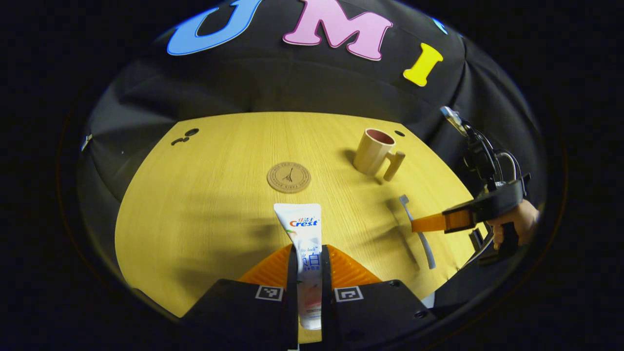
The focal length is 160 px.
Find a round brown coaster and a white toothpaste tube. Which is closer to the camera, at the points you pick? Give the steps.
Round brown coaster: at (289, 174), depth ~ 32.7 cm
White toothpaste tube: at (300, 216), depth ~ 13.2 cm
Comparison: 13.2 < 32.7
Closer to the camera: white toothpaste tube
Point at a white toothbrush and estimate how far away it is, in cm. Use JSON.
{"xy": [403, 199], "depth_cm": 32.2}
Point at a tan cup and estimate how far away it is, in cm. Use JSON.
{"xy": [378, 143], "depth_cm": 29.8}
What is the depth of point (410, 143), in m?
0.558
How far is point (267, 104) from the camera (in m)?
0.485
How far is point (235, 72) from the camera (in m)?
0.331
